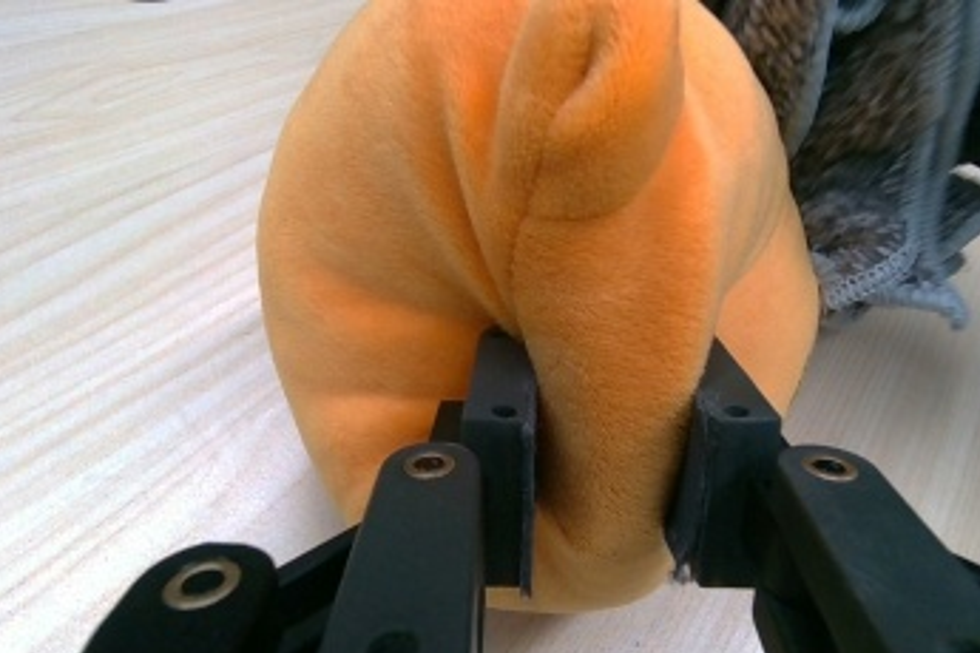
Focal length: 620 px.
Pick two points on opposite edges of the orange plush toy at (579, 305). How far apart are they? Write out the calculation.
Actual span: about 10.5 cm
Edge pixels: (265, 305), (816, 305)
Span in pixels = 816 - 265 = 551 px
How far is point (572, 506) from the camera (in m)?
0.089
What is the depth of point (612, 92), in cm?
6.6
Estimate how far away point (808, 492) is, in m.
0.067
